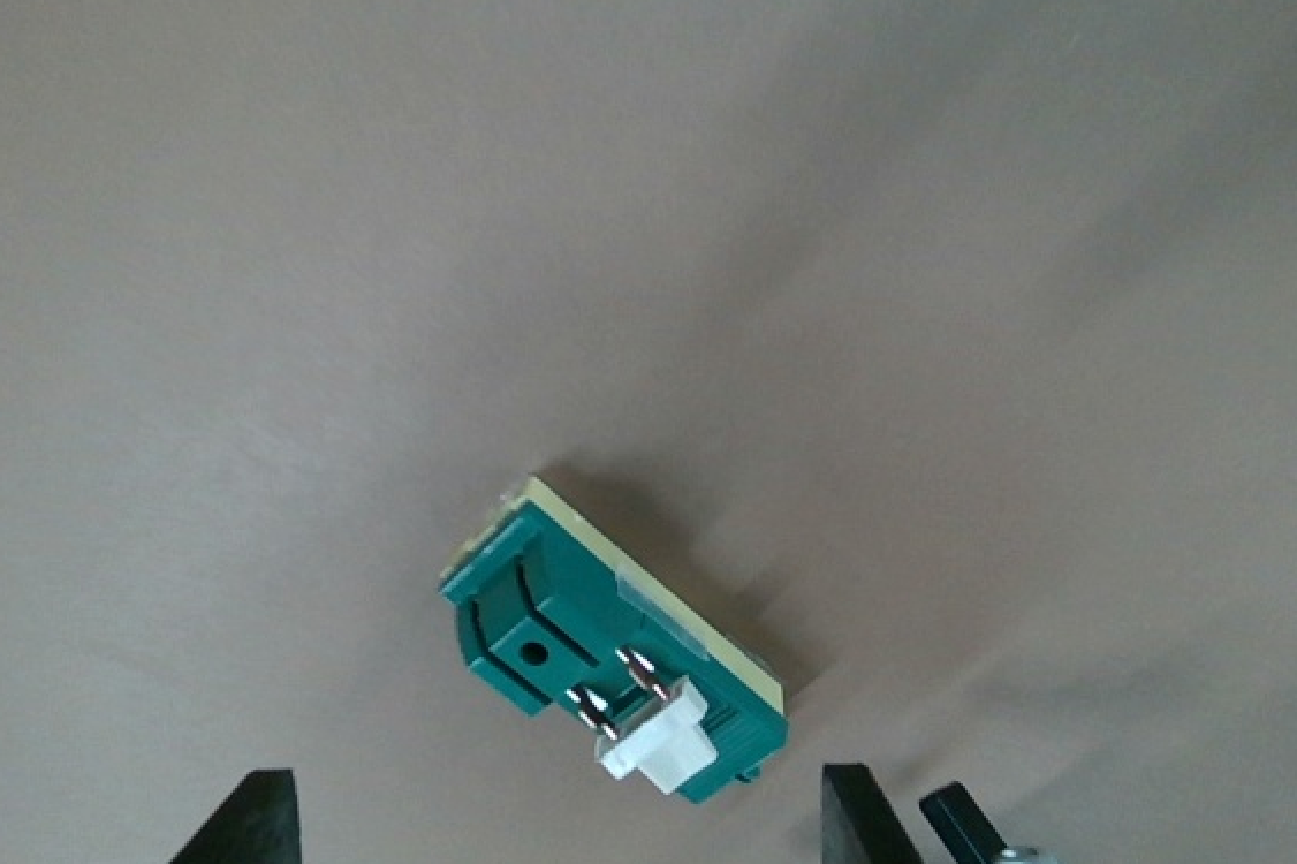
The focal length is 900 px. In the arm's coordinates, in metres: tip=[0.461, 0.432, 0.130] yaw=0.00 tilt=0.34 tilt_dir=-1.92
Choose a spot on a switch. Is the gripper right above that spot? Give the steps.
Switch: pixel (604, 648)
Spot straight below the gripper: (633, 468)
Offset right in the image ≈ -0.004 m
Offset up in the image ≈ -0.037 m
Image right, in the arm's axes = (cos(yaw), sin(yaw)) = (cos(0.00), sin(0.00)) = (1.000, 0.000)
Image up, in the arm's axes = (-sin(yaw), cos(yaw)) = (0.000, 1.000)
Move = offset right * image right + offset up * image up = -0.004 * (1.000, 0.000) + (-0.037) * (0.000, 1.000) = (-0.004, -0.037) m
Target = tip + move = (0.461, 0.432) + (-0.004, -0.037) = (0.457, 0.395) m
Distance to move = sqrt((-0.004)^2 + (-0.037)^2) = 0.037 m
Lined up (within 0.02 m)? 0.037 >= 0.02, so no
